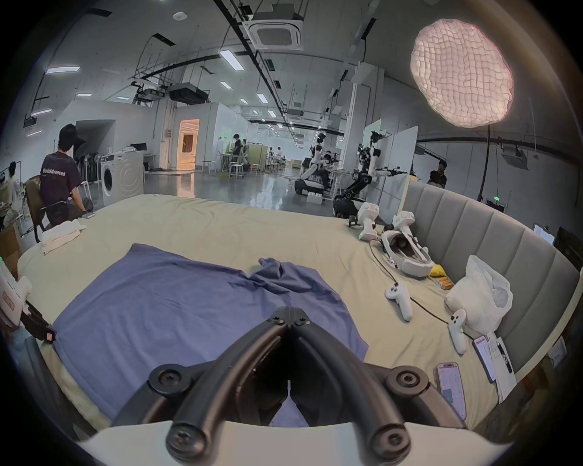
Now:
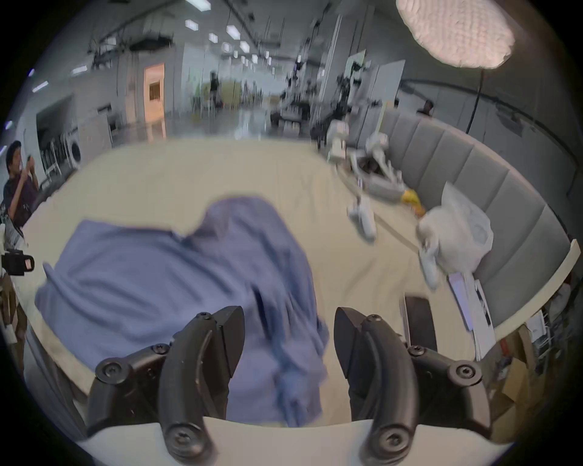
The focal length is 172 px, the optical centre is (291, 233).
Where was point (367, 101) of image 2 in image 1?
[385, 170]
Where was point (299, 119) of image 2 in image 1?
[322, 188]
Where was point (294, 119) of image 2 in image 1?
[317, 188]
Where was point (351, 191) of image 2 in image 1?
[386, 272]
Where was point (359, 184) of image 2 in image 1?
[391, 263]
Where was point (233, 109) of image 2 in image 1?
[259, 172]
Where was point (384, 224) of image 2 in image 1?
[417, 305]
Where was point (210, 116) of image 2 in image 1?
[238, 176]
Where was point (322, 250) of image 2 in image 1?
[369, 334]
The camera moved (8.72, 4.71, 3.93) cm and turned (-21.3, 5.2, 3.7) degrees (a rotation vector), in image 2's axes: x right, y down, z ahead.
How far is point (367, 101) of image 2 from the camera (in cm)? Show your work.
Match in image 1: (385, 170)
Lens distortion: too large to triangulate
Estimated depth ~ 180.1 cm
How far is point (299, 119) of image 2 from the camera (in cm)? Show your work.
Match in image 1: (322, 188)
Lens distortion: too large to triangulate
Estimated depth ~ 322.0 cm
